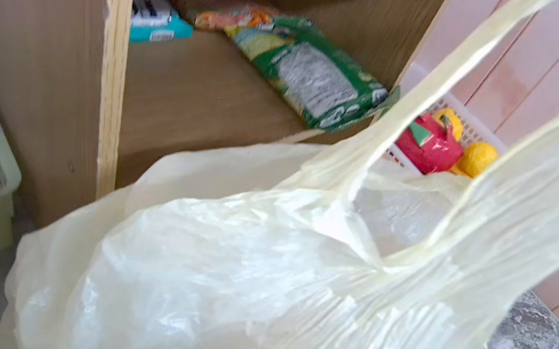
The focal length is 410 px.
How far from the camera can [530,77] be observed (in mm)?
622

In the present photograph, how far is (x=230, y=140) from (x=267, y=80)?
3.75 inches

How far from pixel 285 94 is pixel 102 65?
0.665ft

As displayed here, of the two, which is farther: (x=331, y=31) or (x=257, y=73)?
(x=331, y=31)

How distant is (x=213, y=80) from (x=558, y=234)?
304 millimetres

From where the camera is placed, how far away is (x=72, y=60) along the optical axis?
21.5 centimetres

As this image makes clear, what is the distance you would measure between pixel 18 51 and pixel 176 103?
0.109 metres

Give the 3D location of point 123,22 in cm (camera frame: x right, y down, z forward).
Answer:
(-6.7, -6.2, 18.1)

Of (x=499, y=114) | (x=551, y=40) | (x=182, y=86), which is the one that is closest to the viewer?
(x=182, y=86)

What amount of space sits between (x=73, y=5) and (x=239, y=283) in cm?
14.6

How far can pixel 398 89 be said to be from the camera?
42.4 cm

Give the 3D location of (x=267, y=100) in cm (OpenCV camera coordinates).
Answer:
(-1.0, -6.3, 37.9)

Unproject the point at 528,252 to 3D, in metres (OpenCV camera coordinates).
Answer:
(0.078, 0.023, 0.123)

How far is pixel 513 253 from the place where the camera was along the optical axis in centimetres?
12.4

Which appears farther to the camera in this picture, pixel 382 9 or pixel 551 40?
pixel 551 40

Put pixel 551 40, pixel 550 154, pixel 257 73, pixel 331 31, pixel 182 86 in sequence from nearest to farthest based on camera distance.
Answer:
pixel 550 154, pixel 182 86, pixel 257 73, pixel 331 31, pixel 551 40

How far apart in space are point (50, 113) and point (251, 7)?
0.240m

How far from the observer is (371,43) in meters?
0.437

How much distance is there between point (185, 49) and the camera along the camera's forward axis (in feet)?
1.259

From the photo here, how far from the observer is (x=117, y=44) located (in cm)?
18.7

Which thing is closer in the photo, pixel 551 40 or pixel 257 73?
pixel 257 73

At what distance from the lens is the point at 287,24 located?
439 mm

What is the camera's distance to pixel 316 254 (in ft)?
0.462
